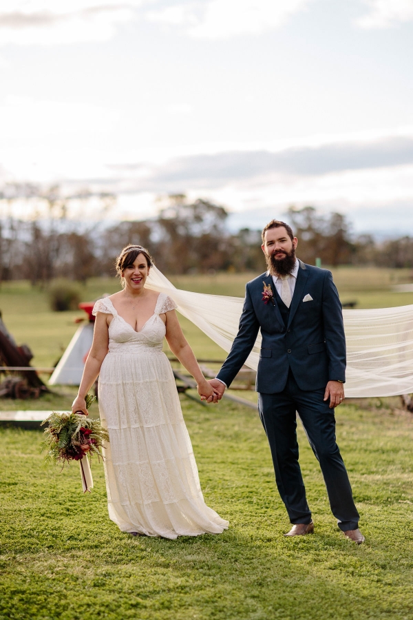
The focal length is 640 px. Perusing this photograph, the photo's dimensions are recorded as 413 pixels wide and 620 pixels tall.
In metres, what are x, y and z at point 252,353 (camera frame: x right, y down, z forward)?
(0.42, 0.39, 5.79)

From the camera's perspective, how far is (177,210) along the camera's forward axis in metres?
67.6

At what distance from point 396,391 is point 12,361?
7.59 m

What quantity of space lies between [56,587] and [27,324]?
93.6 feet

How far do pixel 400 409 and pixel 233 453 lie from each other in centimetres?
390

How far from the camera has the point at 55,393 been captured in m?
11.4

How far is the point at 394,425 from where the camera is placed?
933cm

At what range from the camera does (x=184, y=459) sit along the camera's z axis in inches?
189

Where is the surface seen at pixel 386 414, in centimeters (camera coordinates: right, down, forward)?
(284, 165, 1018)

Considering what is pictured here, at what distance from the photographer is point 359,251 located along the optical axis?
237ft

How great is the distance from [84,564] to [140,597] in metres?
0.63

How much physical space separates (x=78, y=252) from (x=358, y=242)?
3182 cm

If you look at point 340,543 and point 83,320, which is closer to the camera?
point 340,543

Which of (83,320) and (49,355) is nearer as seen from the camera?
(83,320)

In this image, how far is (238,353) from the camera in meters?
4.93

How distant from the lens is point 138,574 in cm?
399

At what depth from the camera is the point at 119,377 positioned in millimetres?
4695

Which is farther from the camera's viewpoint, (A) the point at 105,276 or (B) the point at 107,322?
(A) the point at 105,276

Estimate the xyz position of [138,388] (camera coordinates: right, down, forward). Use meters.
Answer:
(-0.50, 0.57, 4.70)

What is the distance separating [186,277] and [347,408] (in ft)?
175

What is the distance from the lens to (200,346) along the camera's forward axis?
71.2 feet

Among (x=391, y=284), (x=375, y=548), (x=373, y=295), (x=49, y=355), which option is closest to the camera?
(x=375, y=548)

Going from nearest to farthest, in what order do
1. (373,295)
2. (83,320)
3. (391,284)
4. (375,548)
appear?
1. (375,548)
2. (83,320)
3. (373,295)
4. (391,284)
